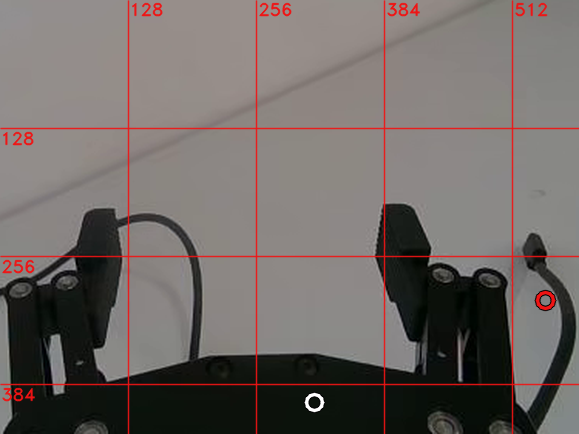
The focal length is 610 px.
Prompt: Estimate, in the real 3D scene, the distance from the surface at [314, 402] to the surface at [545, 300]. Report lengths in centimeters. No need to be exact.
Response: 26

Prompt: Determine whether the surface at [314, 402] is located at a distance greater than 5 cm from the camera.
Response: yes

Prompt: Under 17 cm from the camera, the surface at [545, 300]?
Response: no

